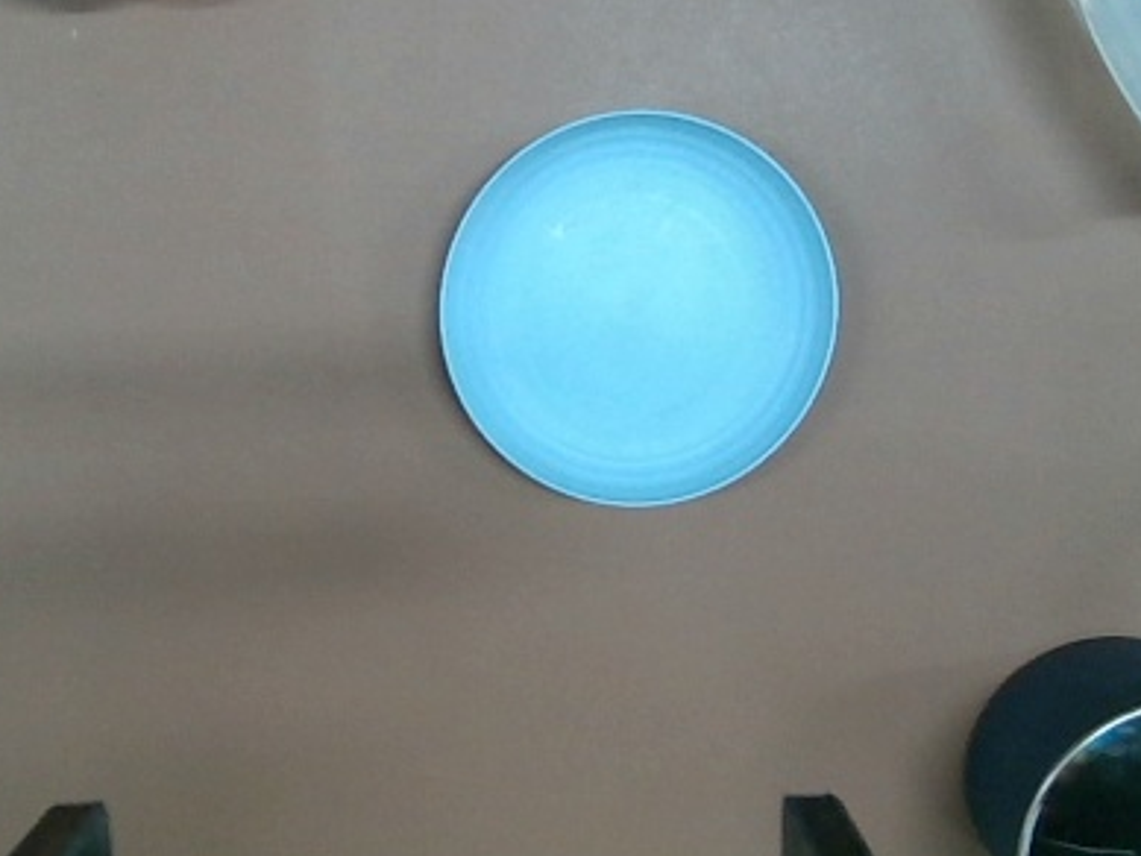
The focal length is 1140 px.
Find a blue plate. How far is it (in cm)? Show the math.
Pixel: (637, 306)
Edge pixels: (438, 309), (840, 309)
Apparent size = 840 - 438 = 402 px
Actual size: about 20.3 cm
Distance = focal length * actual size / apparent size = 1140 * 20.3 / 402 = 57.6 cm
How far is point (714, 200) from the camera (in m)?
0.572
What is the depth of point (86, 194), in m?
0.576
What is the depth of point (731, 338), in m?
0.585
